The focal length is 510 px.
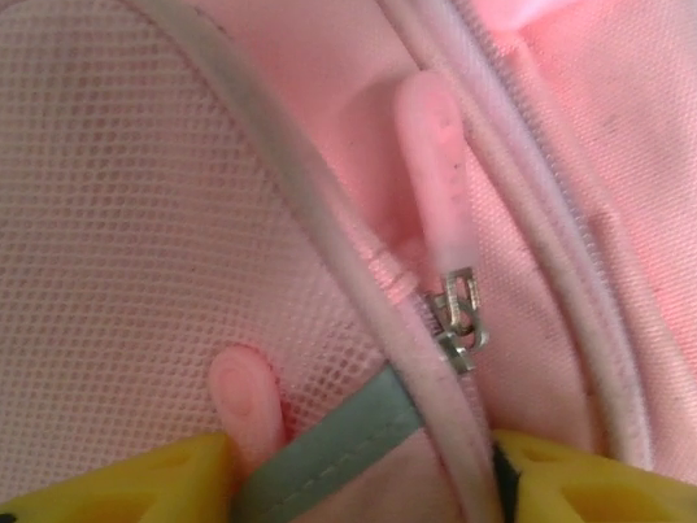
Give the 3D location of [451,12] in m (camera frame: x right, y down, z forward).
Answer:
(0.017, -0.041, 0.083)

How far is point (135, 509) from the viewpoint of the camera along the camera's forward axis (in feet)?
0.224

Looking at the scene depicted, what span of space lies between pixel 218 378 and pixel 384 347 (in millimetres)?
28

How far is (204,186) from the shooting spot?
0.079 meters

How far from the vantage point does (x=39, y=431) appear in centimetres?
8.8

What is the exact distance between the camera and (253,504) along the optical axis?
0.080 m

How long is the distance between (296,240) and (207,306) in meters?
0.019

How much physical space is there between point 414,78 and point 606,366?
0.187 feet

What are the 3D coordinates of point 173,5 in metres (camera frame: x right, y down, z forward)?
(-0.027, -0.039, 0.077)

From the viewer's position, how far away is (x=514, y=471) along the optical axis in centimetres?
7.3

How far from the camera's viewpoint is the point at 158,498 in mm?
67

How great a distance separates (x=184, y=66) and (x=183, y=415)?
5.6cm

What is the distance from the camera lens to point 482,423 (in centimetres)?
7.9

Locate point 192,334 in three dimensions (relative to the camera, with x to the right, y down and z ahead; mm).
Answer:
(-25, 12, 82)

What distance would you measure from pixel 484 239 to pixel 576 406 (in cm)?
3.3

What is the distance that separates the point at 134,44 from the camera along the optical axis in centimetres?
7.8

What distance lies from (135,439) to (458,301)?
0.059 m

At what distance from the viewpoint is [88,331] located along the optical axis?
0.084 meters
